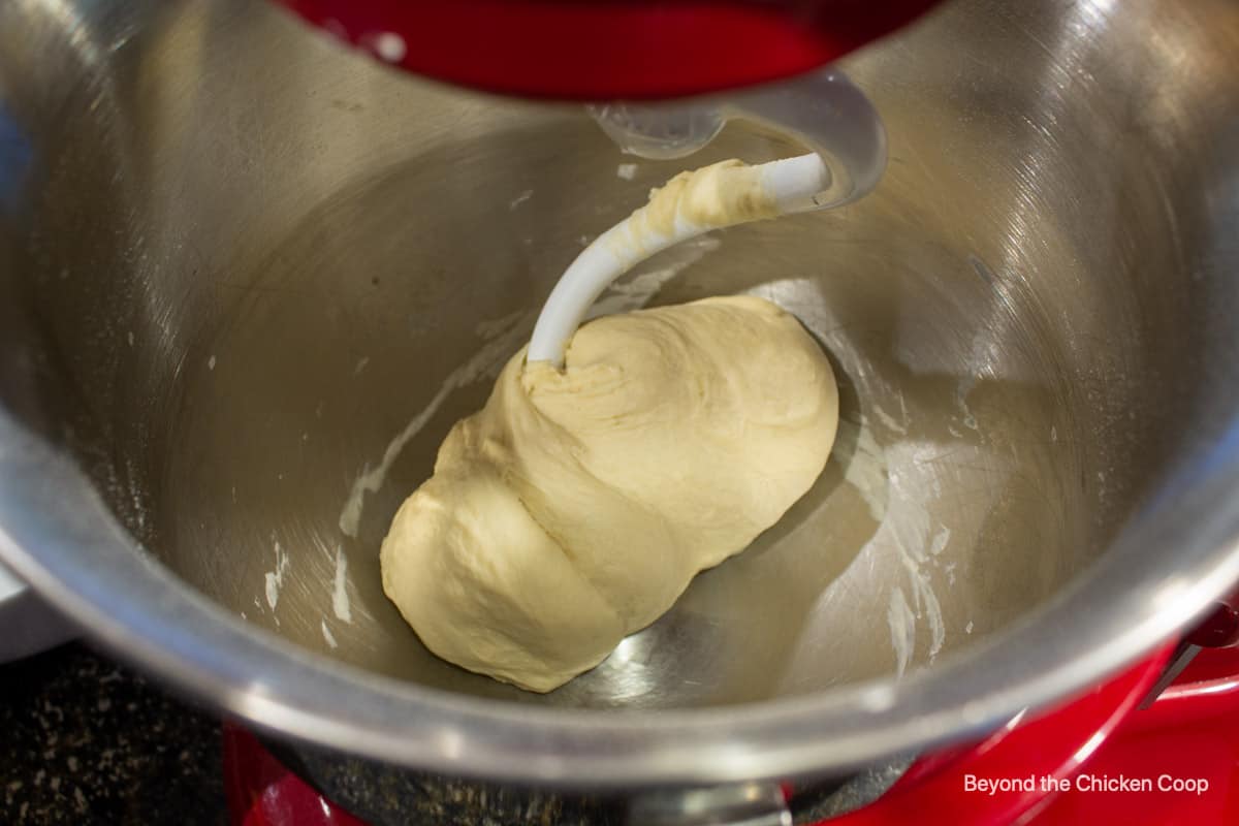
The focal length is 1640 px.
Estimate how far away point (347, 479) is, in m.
0.513
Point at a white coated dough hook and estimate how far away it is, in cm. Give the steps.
Position in the image: (730, 192)
Edge pixels: (529, 343), (868, 103)
Size in the image = sqrt((868 - 529)^2 + (343 - 103)^2) = 415 px
Physical size: about 11.6 cm
Distance from the camera = focal length * physical size / size in the image = 1640 * 11.6 / 415 = 45.8 cm
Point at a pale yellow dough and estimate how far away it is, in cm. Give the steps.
Position in the image: (608, 483)
Edge pixels: (415, 628), (809, 339)
Size in the image = sqrt((809 - 415)^2 + (628 - 339)^2) = 489 px
Physical size: about 15.2 cm
Distance from the camera = focal length * physical size / size in the image = 1640 * 15.2 / 489 = 51.0 cm
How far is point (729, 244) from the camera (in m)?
0.554
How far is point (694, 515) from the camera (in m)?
0.514
